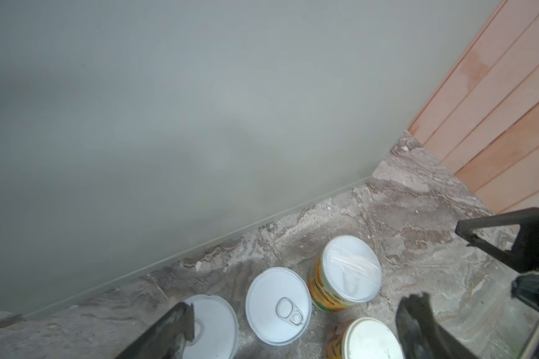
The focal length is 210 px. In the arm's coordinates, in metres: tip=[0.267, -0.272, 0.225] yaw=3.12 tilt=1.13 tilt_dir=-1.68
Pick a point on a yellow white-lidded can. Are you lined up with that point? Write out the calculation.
Yellow white-lidded can: at (344, 273)
Spot straight below the gripper: (257, 346)
Offset right in the picture ≈ 0.092 m
Offset up in the picture ≈ 0.062 m
Picture right, in the arm's axes = (cos(yaw), sin(yaw)) = (cos(3.12), sin(3.12)) = (-1.000, 0.022)
Picture up, in the arm's axes = (-sin(yaw), cos(yaw)) = (-0.022, -1.000)
Move = offset right × picture right + offset up × picture up = 0.092 × (-1.000, 0.022) + 0.062 × (-0.022, -1.000) = (-0.093, -0.060) m
Goal = tip + move = (0.267, -0.272) + (-0.093, -0.060) = (0.174, -0.332) m
Distance to move = √((-0.093)² + (-0.060)²) = 0.111 m
Lined up (within 0.02 m)? 0.111 ≥ 0.02, so no
